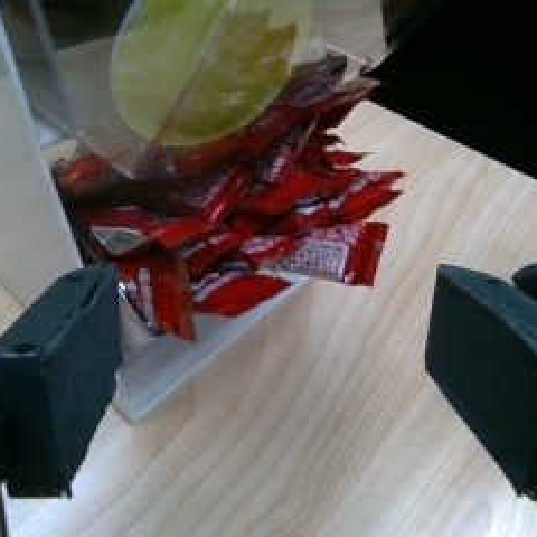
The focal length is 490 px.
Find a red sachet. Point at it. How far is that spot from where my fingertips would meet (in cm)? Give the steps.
Where the fingertips would meet: pixel (270, 301), depth ≈ 11.4 cm
Red sachet: pixel (153, 274), depth ≈ 15.3 cm
Forward = object depth - fingertip depth = 15.3 - 11.4 = 3.9 cm
Right of the fingertips ≈ -3.3 cm
Down from the fingertips ≈ -0.6 cm
Straight-line distance = √(forward² + right² + down²) = √(3.9² + (-3.3)² + (-0.6)²) = 5.1 cm
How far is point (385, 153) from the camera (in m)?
0.394
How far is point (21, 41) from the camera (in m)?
0.127
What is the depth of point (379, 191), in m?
0.195
